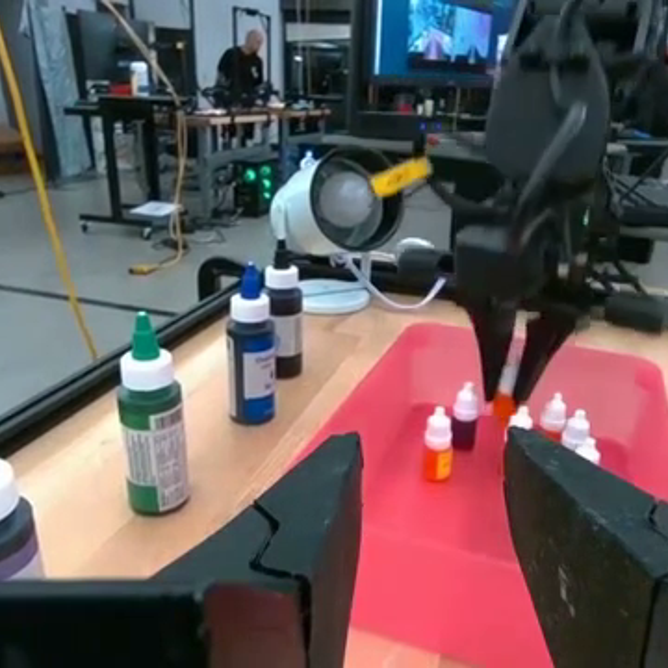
Imagine a barrier running down the right edge of the frame. Which would be nearer to it sideways, the green-capped bottle located at [151, 388] or the small food coloring bottle located at [438, 453]?
[A] the green-capped bottle
[B] the small food coloring bottle
B
Suppose a robot labels objects in order along a horizontal pass, and the green-capped bottle located at [151, 388] gets a later label than the small food coloring bottle located at [438, 453]. Did it start at the right or left?
[A] right
[B] left
A
